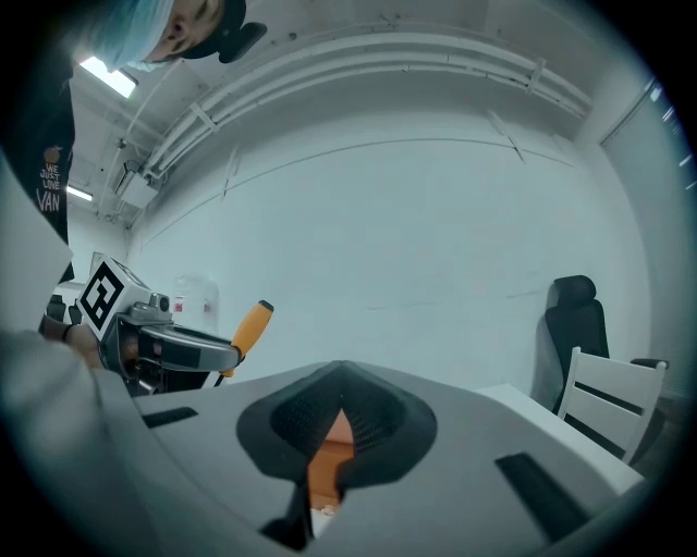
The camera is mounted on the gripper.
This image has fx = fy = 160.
From the camera, how far is the spot at (363, 210)?
a. 41.0 cm b. 89.6 cm c. 18.8 cm d. 8.6 cm
-> b. 89.6 cm
Determine whether the spot at (261, 144) is positioned farther from the camera than the spot at (387, 249).
a. No b. Yes
-> b. Yes
I'd like the distance from the camera to the spot at (365, 307).
a. 201.2 cm b. 127.3 cm c. 50.9 cm d. 80.5 cm
-> d. 80.5 cm
Between the spot at (309, 149) and the screwdriver handle seen at (252, 327), what's closest to the camera?
a. the spot at (309, 149) b. the screwdriver handle seen at (252, 327)
-> b. the screwdriver handle seen at (252, 327)
Find the depth of the spot at (283, 239).
a. 98.6 cm b. 161.4 cm
-> a. 98.6 cm
